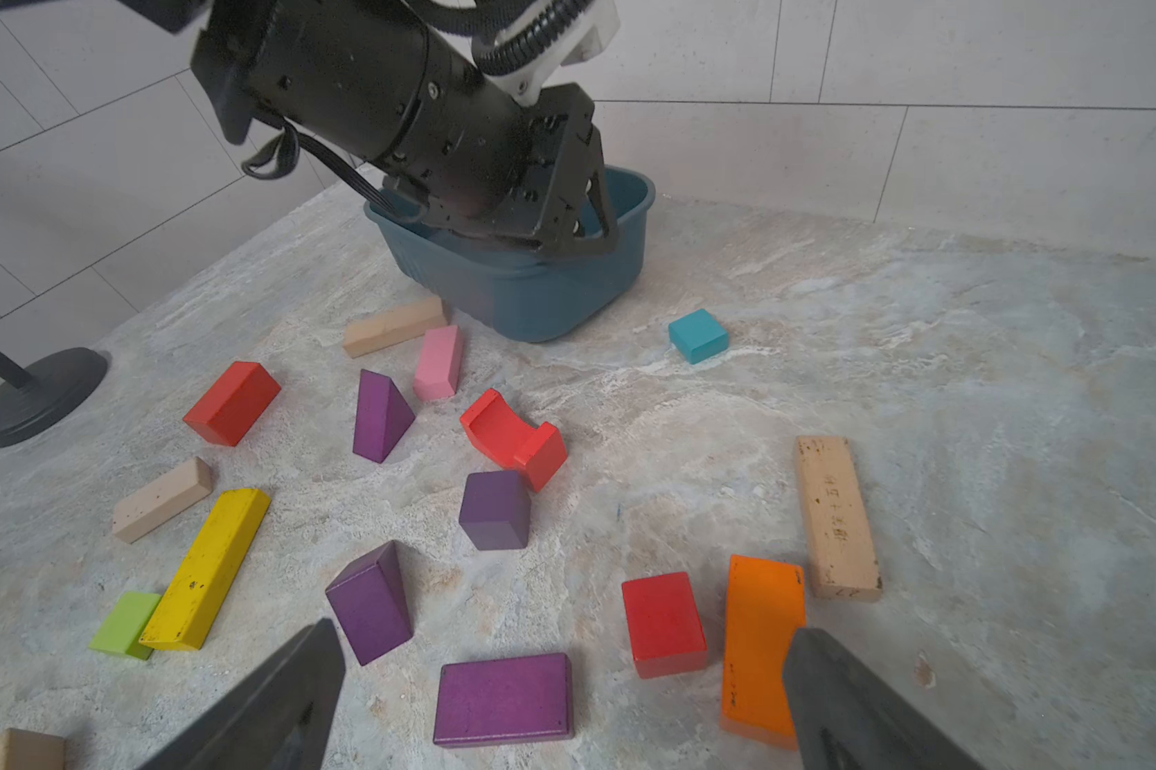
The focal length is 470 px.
- If a vertical crop line were drawn between the yellow bar and the rectangular purple wooden brick at (505, 701), which side, left or right, should you keep to retain the yellow bar?
A) left
B) right
- A
- If the frame stays fixed, which way must the picture move to put the yellow bar in the centre, left or right?
A) right
B) left
- A
